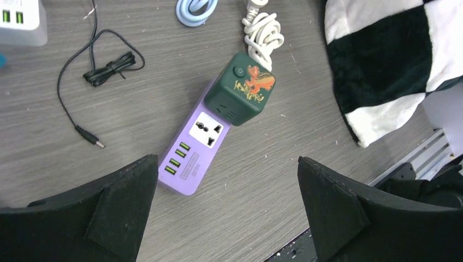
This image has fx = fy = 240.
Could you estimate the x, y, z coordinates of the plug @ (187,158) relative to the camera? I'd like them in centimetres, and the axes are x right, y down, z forward.

-4.9, 3.0, 26.7

